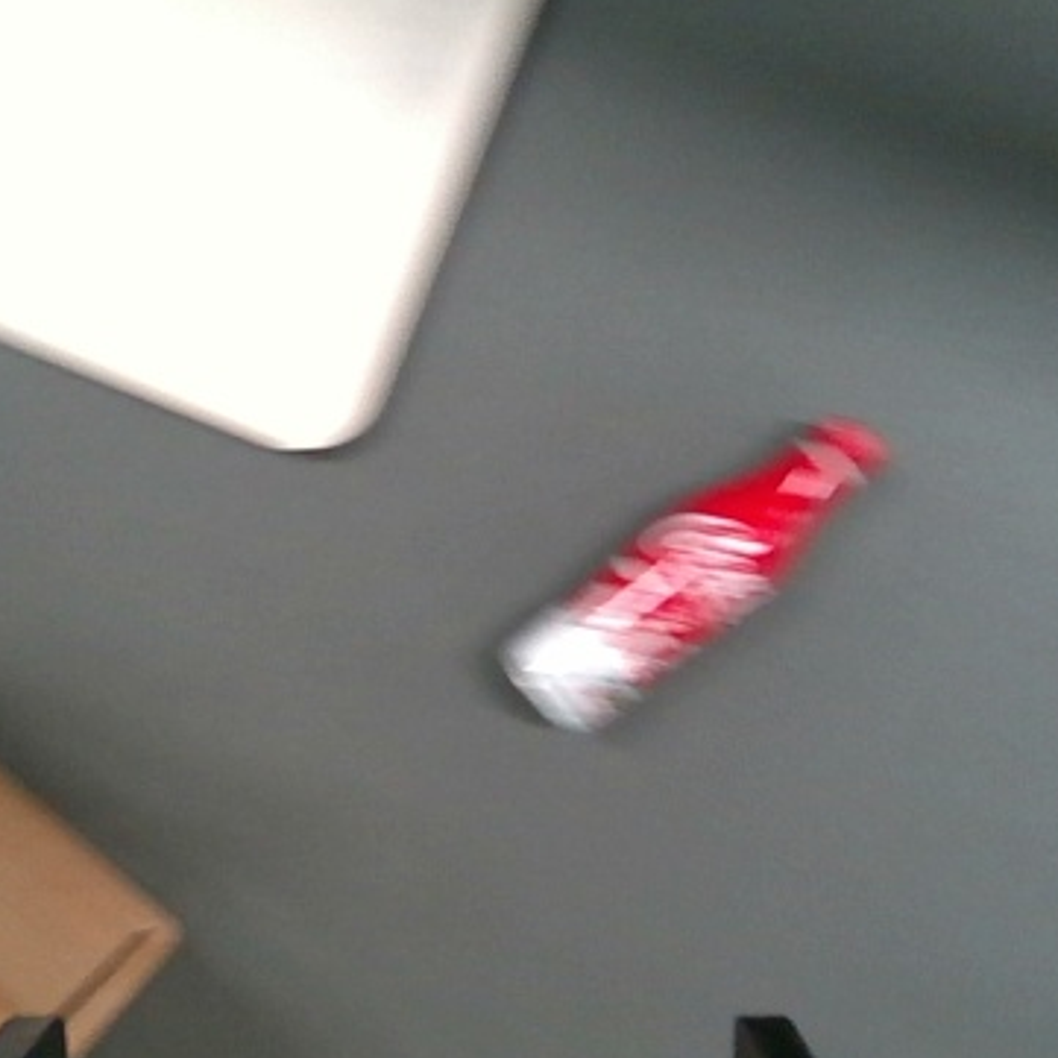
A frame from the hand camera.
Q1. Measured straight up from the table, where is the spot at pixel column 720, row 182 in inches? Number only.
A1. 0.0

